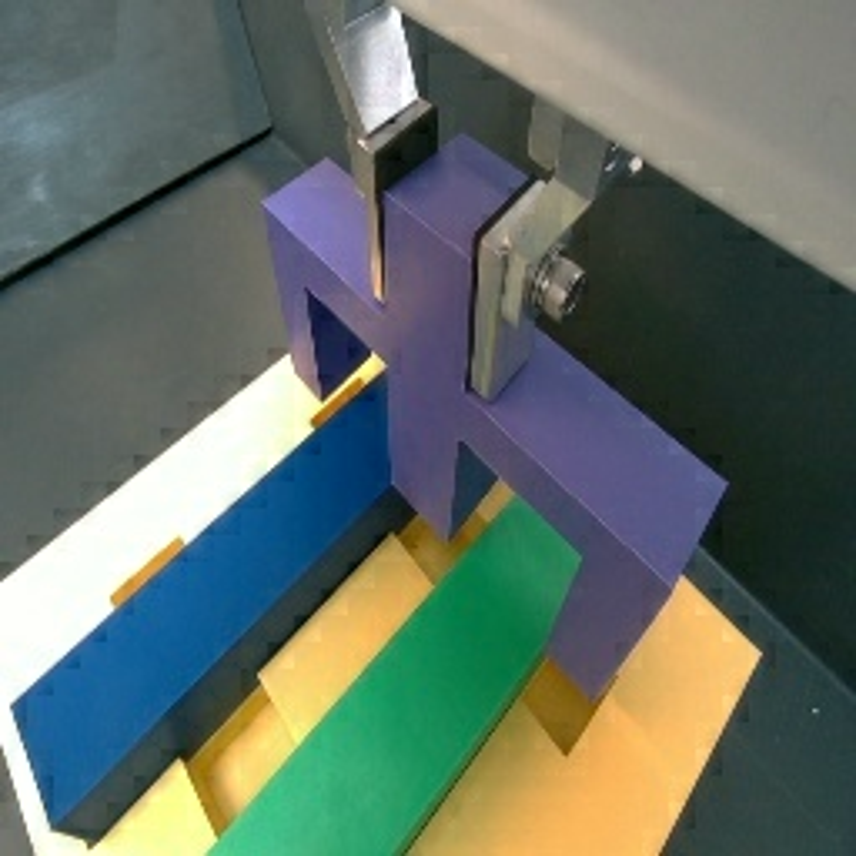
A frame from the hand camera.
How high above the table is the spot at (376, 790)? 8.0 centimetres
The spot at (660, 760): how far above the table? 5.4 centimetres
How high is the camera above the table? 25.8 centimetres
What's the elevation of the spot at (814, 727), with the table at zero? 0.0 centimetres
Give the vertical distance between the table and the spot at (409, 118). 19.0 centimetres
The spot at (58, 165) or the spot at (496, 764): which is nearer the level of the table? The spot at (58, 165)
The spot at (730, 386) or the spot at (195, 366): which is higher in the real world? The spot at (730, 386)
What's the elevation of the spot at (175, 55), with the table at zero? 5.3 centimetres
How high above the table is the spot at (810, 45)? 23.3 centimetres
